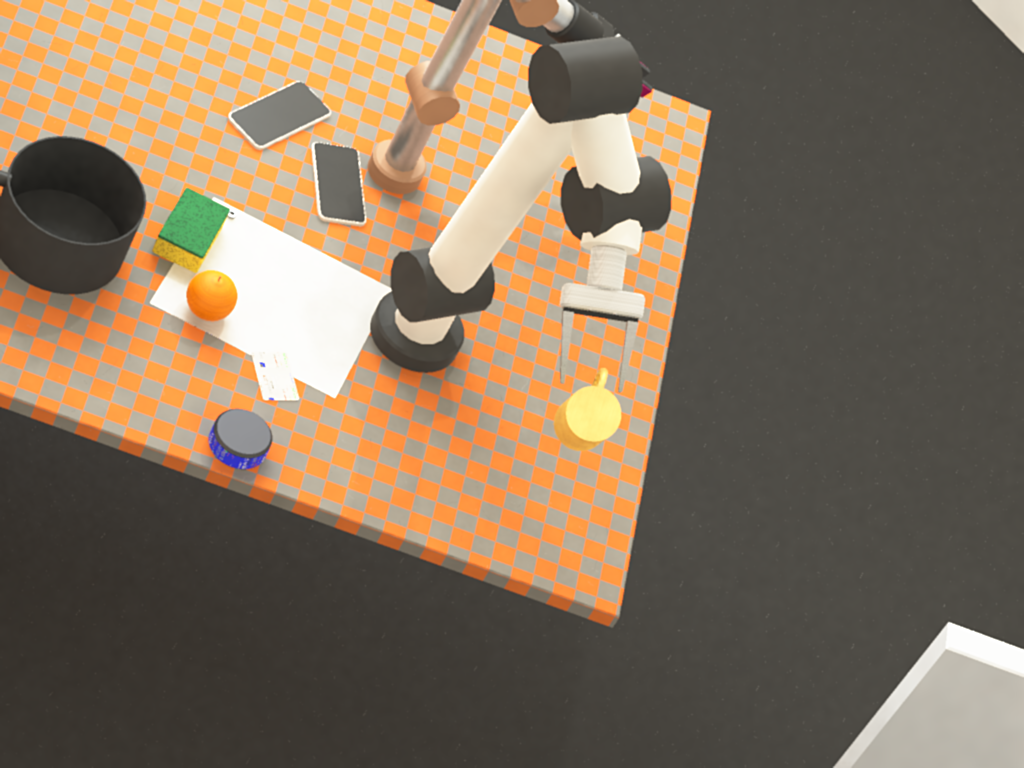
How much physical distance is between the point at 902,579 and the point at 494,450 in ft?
5.06

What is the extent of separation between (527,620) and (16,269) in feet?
4.65

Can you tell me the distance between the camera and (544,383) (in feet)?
15.91

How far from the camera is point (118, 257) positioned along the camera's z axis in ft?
15.18

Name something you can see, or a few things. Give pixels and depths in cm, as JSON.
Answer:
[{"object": "mug", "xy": [588, 416], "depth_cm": 436.7}, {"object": "sponge", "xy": [191, 230], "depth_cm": 473.7}]

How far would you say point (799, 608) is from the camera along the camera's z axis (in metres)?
5.92

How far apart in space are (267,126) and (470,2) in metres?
0.43

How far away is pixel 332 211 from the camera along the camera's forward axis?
16.084 ft

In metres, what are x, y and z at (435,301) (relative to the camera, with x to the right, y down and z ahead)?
(-0.109, -0.117, 4.658)

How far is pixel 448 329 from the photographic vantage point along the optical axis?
479.9cm

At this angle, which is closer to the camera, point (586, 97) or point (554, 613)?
point (586, 97)

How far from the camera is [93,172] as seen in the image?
15.463ft

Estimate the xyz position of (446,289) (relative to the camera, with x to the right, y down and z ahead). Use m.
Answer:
(-0.093, -0.135, 4.663)

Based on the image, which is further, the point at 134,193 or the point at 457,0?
the point at 457,0

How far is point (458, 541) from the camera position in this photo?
15.115ft

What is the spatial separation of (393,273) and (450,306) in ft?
0.34

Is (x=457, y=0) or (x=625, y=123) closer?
(x=625, y=123)

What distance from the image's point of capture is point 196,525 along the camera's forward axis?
18.279 ft
